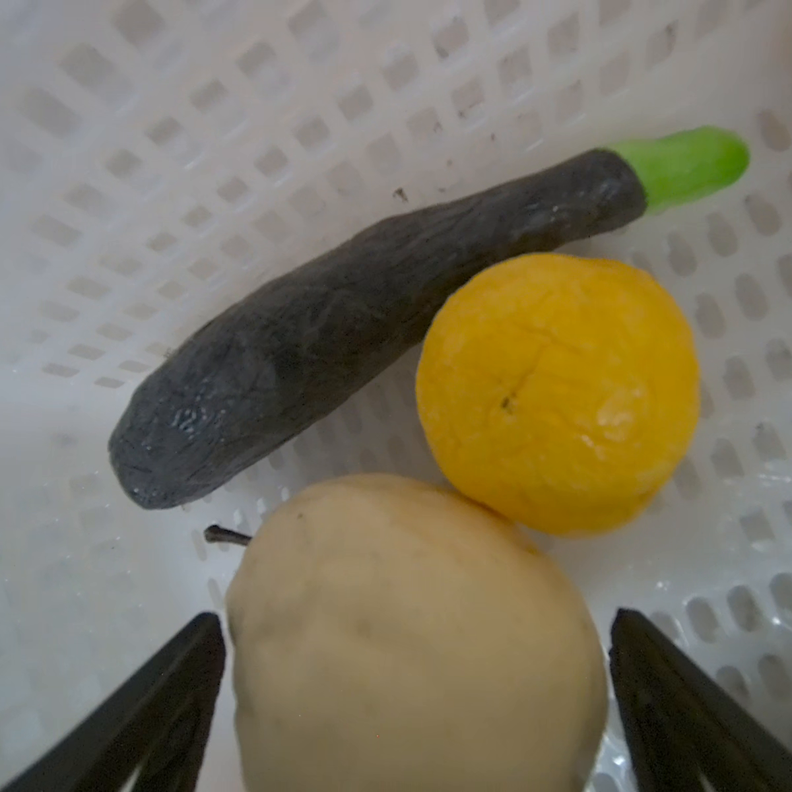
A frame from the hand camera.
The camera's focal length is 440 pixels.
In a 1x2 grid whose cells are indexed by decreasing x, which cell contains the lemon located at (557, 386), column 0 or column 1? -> column 0
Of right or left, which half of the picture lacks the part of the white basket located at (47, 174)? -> right
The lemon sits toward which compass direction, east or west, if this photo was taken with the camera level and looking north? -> east
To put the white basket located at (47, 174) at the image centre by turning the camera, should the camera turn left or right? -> left
